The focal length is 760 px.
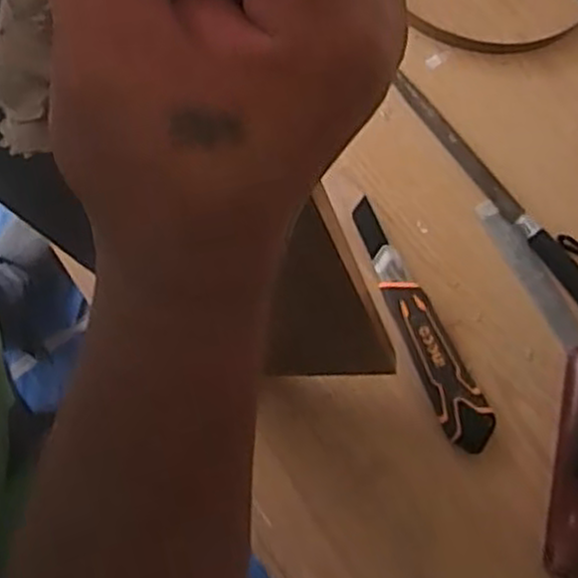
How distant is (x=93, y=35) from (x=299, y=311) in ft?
1.683

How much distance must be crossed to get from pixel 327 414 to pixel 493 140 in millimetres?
323

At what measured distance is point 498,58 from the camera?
79.8 cm

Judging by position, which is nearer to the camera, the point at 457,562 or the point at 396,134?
the point at 457,562

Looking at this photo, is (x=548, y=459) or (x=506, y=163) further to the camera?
(x=506, y=163)

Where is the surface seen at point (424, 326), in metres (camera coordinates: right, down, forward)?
(0.123, 0.031, 0.718)

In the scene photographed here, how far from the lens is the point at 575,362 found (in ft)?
2.428

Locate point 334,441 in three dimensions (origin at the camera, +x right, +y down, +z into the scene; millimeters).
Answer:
(40, 134, 717)

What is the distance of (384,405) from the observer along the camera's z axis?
2.339 ft

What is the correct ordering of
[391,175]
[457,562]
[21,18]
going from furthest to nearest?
[391,175], [457,562], [21,18]

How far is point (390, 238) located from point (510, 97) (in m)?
0.207

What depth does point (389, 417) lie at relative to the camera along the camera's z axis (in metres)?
0.714

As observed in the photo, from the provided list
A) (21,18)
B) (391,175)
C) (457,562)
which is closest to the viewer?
(21,18)

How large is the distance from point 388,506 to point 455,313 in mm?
186

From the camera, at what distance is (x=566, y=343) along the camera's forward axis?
73.9 cm

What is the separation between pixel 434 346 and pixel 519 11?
1.208 ft

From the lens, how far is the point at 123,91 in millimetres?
151

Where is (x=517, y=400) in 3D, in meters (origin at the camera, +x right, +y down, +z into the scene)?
(0.205, 0.097, 0.723)

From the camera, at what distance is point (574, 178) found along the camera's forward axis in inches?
30.66

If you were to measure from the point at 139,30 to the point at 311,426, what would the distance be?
1.954 ft

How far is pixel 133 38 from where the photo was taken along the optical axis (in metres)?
0.149

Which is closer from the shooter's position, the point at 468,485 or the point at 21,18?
the point at 21,18

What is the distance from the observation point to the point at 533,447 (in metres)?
0.708
